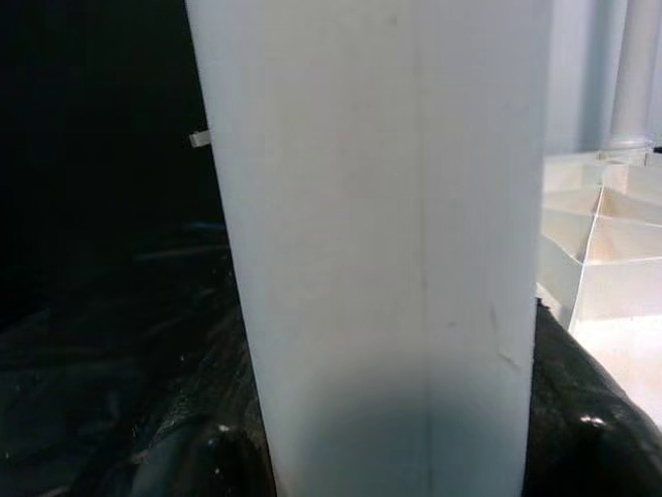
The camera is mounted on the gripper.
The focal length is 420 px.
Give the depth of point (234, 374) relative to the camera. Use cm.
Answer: Point (234, 374) sits about 5.9 cm away.
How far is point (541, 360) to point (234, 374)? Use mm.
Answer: I'd say 45 mm.
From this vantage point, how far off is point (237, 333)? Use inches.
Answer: Roughly 2.5 in from the viewpoint.
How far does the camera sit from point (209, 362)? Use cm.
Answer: I'd say 6.1 cm.
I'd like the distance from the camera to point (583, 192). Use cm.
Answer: That's 44.7 cm.
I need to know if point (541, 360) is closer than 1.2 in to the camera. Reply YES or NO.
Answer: NO
